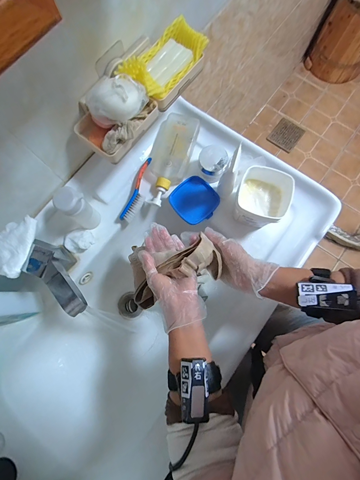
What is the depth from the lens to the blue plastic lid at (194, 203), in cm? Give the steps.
Edges: (179, 184), (210, 218)
Real size parallel to the image plane: about 10.1 cm
Apparent size = sqrt((210 - 179)^2 + (218 - 184)^2) = 46 px
Focal length: about 240 px
Distance = focal length * real size / apparent size = 240 * 10.1 / 46 = 52.7 cm
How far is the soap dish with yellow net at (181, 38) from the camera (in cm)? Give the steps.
Edges: (203, 34), (147, 95)
Real size parallel to the image plane: about 14.3 cm
Apparent size = sqrt((203 - 147)^2 + (95 - 34)^2) = 83 px
Distance = focal length * real size / apparent size = 240 * 14.3 / 83 = 41.3 cm
